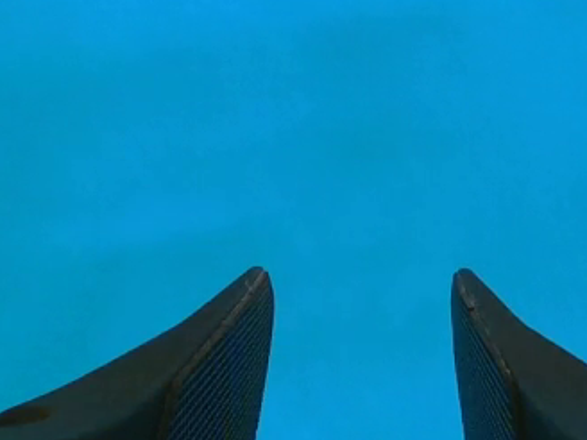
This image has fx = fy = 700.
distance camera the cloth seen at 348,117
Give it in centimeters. About 26 cm.
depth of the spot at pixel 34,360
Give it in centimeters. About 26 cm.
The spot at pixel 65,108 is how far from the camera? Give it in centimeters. About 24 cm.
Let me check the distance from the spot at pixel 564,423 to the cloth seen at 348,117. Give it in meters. About 0.20 m.
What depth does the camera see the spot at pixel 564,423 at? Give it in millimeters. About 67 mm.
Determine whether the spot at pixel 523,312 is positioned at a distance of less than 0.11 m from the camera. No.
